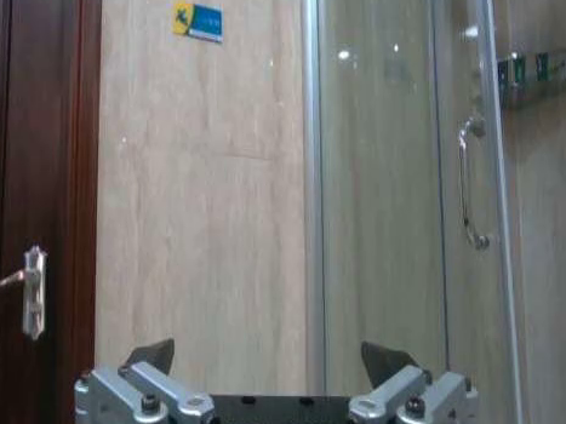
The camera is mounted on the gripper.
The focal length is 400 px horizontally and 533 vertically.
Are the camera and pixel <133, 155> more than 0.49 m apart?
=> Yes
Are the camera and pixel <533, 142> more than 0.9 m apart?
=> Yes
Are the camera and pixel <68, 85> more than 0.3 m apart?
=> Yes
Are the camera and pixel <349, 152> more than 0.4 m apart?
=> Yes
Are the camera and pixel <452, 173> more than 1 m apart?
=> No
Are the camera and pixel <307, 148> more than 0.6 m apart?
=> Yes
